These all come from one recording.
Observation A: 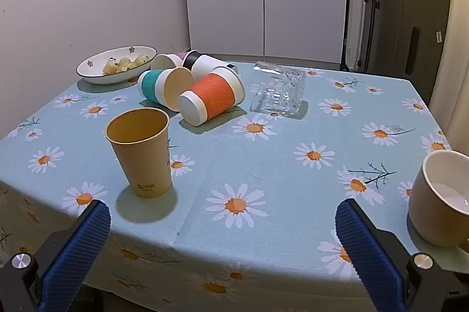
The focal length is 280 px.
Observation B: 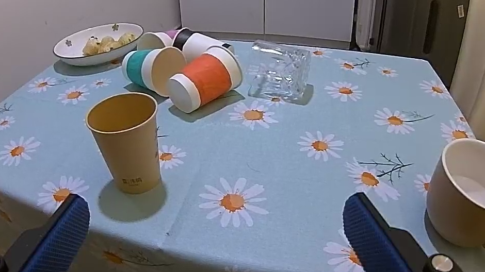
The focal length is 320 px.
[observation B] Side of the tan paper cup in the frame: left.
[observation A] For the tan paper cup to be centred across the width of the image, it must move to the right.
